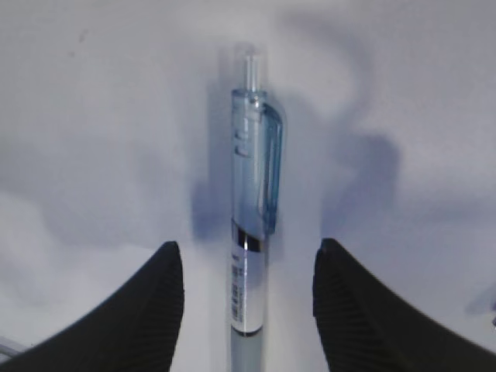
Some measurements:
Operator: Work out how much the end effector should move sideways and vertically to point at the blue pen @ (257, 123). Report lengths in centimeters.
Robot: 0 centimetres to the right and 4 centimetres up.
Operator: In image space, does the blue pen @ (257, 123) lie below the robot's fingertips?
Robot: No.
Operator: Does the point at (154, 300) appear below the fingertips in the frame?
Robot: Yes.
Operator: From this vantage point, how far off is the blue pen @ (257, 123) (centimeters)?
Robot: Roughly 12 centimetres from the viewpoint.
